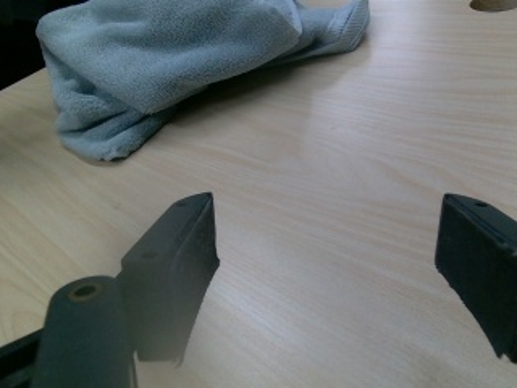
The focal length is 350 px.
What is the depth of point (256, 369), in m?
0.150
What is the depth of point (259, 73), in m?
0.353
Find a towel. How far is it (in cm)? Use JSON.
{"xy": [172, 55], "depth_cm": 28.8}
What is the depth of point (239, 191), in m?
0.233
